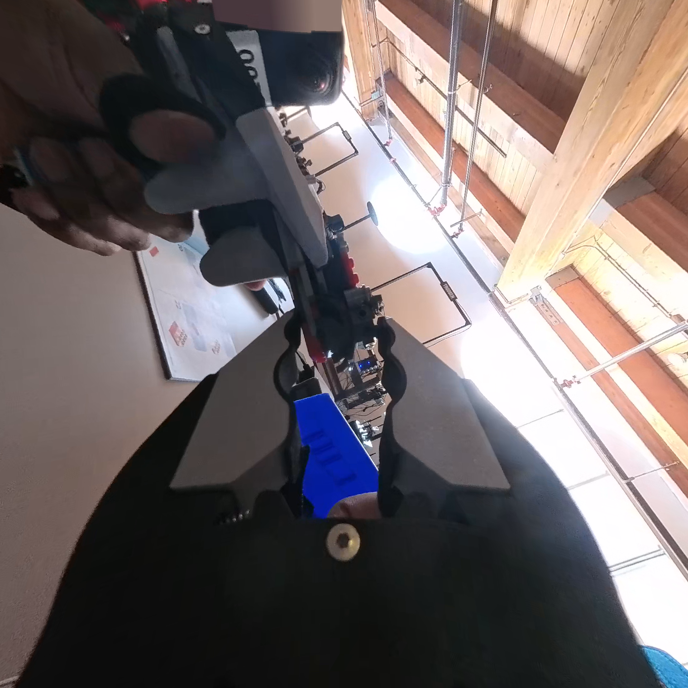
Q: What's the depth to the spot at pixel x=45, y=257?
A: 18.8 centimeters
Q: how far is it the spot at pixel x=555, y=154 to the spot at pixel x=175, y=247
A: 279.5 centimeters
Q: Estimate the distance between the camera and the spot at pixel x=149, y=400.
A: 21.6 centimeters
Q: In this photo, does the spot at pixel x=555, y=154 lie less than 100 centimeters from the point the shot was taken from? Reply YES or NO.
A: NO
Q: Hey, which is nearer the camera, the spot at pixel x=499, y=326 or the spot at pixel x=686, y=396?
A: The spot at pixel x=686, y=396
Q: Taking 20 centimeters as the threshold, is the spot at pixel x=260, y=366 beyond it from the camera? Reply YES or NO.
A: NO
